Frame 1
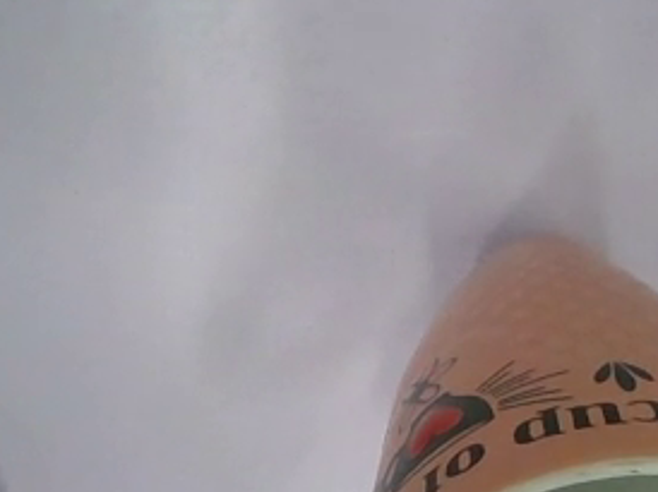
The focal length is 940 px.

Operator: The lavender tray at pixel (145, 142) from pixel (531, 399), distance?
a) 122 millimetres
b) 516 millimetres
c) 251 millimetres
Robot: a)
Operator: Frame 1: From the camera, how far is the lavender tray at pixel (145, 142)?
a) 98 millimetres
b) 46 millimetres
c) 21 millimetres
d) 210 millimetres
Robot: d)
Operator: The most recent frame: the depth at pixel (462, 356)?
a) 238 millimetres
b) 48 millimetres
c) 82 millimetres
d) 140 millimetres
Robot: d)
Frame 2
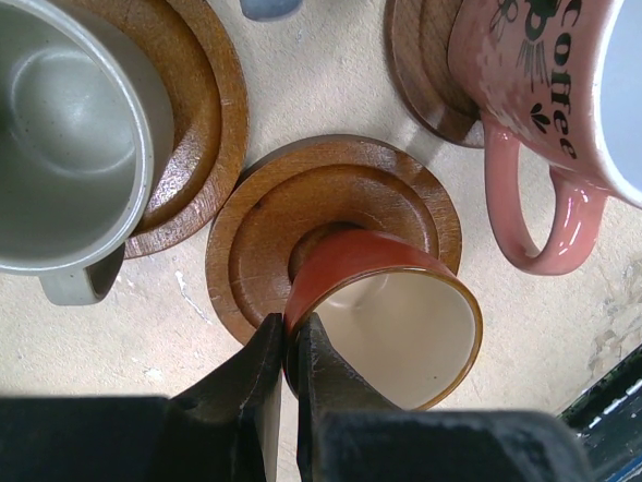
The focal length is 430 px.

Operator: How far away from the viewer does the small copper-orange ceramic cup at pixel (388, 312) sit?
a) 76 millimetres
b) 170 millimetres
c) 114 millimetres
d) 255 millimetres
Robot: b)
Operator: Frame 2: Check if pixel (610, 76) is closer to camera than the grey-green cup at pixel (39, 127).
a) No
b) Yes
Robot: b)
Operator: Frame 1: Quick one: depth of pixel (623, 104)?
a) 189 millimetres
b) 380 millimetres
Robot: a)
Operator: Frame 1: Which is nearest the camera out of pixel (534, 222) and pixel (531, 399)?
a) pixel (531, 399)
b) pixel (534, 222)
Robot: a)
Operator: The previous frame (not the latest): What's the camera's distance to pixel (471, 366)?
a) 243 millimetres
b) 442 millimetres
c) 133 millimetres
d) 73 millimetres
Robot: c)
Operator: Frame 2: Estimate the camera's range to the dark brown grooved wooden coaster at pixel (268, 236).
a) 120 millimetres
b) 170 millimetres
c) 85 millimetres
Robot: b)
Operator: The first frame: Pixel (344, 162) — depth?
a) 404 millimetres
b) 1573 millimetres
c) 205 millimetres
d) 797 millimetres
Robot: c)
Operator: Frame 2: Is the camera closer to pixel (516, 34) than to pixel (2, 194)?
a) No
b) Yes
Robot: b)
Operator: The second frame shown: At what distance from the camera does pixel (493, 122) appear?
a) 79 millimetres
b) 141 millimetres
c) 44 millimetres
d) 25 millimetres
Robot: b)
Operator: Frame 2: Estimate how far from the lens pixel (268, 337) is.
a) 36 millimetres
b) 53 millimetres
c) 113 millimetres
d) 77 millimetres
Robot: c)
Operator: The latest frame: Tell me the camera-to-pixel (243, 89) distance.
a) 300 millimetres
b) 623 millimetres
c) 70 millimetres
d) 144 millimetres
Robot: d)
